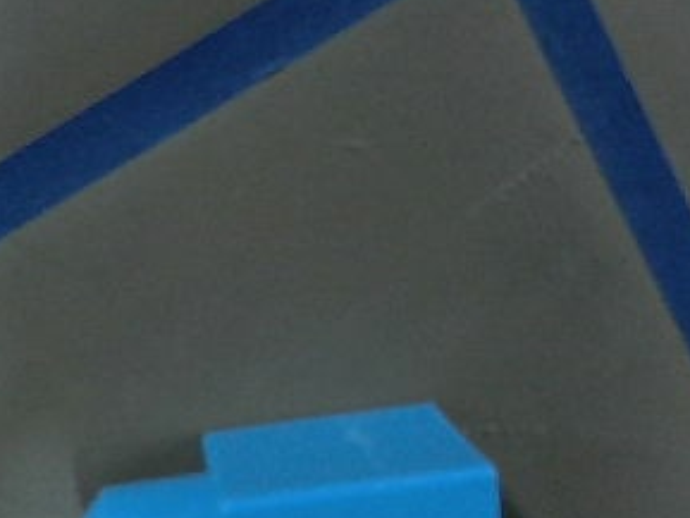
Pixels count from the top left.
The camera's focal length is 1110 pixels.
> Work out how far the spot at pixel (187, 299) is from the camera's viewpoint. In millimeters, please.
around 170mm
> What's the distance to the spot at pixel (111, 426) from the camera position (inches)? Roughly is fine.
around 7in
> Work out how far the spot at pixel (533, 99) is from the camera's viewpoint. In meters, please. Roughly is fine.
around 0.18m
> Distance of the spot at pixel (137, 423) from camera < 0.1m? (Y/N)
N
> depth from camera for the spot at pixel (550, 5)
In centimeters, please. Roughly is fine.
around 17cm
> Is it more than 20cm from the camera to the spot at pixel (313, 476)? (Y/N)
N
